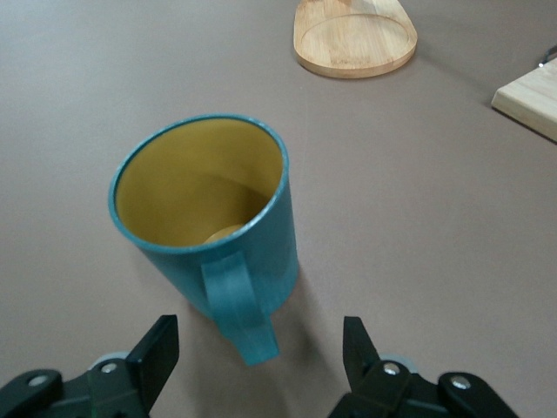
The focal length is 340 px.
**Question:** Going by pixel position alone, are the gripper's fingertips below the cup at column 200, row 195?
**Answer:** Yes.

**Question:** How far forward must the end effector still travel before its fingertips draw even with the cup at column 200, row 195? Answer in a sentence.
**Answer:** Moving straight along its axis, the tool tip reaches the level of the cup at column 200, row 195 after 5.5 cm.

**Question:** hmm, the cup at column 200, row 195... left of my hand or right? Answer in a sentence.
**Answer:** Relative to the gripper, the cup at column 200, row 195 is on the left.

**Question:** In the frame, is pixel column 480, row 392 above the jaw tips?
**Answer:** No.

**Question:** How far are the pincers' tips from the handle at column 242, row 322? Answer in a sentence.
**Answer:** The separation between the fingertips and the handle at column 242, row 322 measures 4.0 cm.

